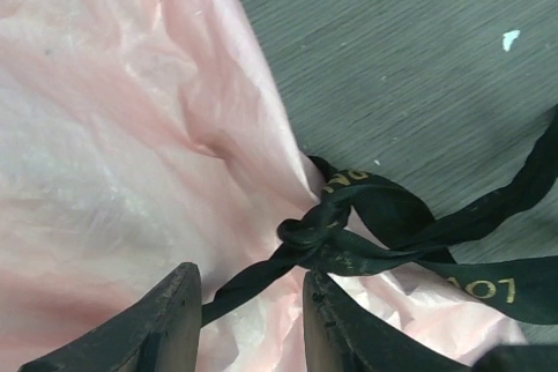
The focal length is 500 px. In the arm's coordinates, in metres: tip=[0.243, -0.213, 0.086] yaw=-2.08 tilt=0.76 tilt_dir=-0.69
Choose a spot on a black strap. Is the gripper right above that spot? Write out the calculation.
Black strap: at (541, 288)
Spot straight below the gripper: (245, 269)
Error right in the image: about 0.106 m
Error up in the image: about -0.011 m
Image right, in the arm's axes = (cos(yaw), sin(yaw)) = (cos(-2.08), sin(-2.08)) = (-0.487, -0.873)
Image up, in the arm's axes = (-sin(yaw), cos(yaw)) = (0.873, -0.487)
Move = error right * image right + error up * image up = 0.106 * (-0.487, -0.873) + (-0.011) * (0.873, -0.487) = (-0.061, -0.087) m
Target = tip + move = (0.243, -0.213) + (-0.061, -0.087) = (0.182, -0.300) m
Distance to move = sqrt((-0.061)^2 + (-0.087)^2) = 0.106 m
Lined up (within 0.02 m)? 0.106 >= 0.02, so no
